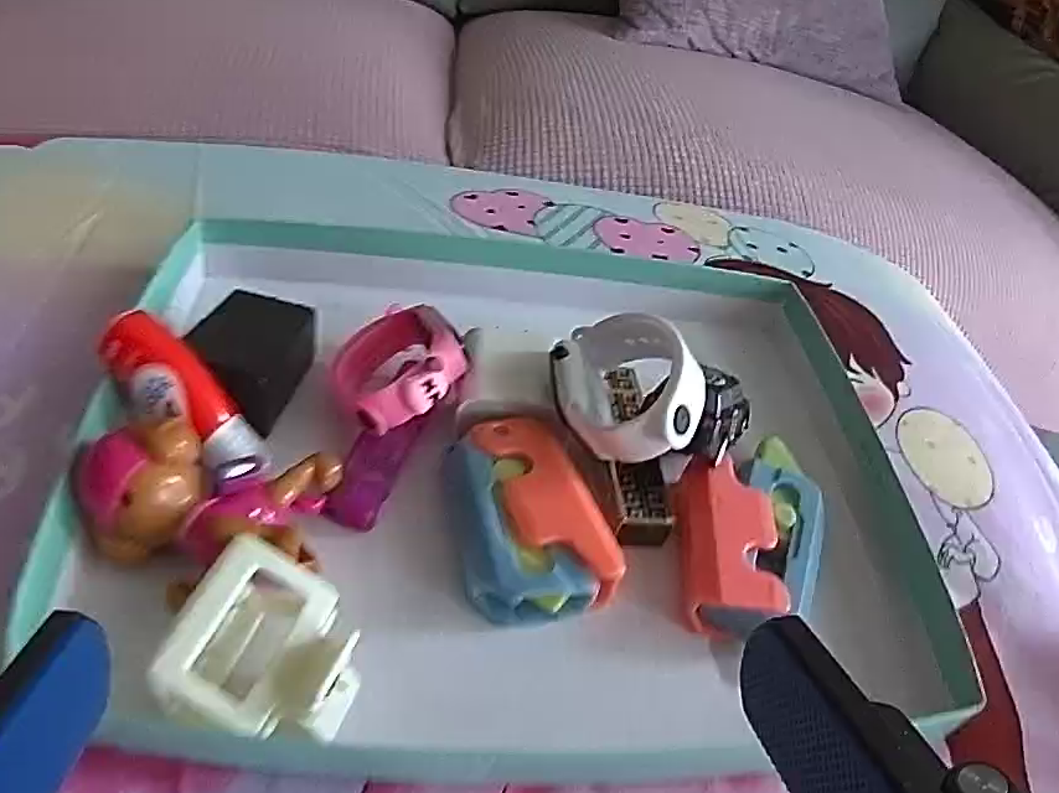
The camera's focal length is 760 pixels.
If a sheet were pulled sideways across the picture so it covered the white watch near (593,352) before the pink watch near (414,385), which side would it come from, left or right?
a) right
b) left
Answer:
a
From the camera's view, which side of the white watch near (593,352) should I push, right or left, to slide it toward the pink watch near (414,385)?
a) right
b) left
Answer:
a
